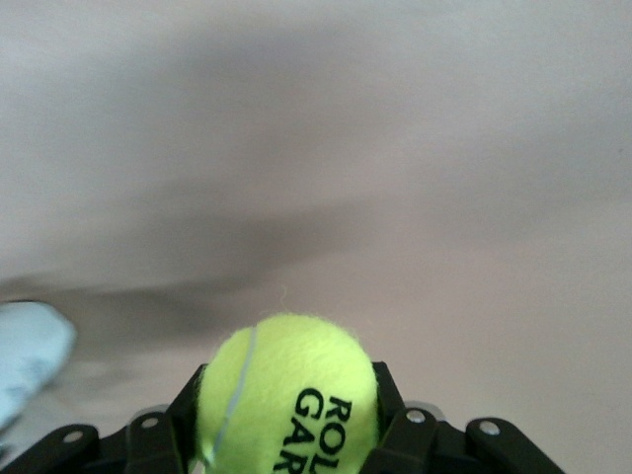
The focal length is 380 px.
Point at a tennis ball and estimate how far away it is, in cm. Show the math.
Position in the image: (288, 387)
Edge pixels: (198, 393), (376, 393)
Size in the image = 376 - 198 = 178 px
Actual size ≈ 5.7 cm
Distance = focal length × actual size / size in the image = 380 × 5.7 / 178 = 12.2 cm
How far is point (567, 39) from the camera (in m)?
0.211
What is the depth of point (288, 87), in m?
0.233
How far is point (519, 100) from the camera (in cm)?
23.0
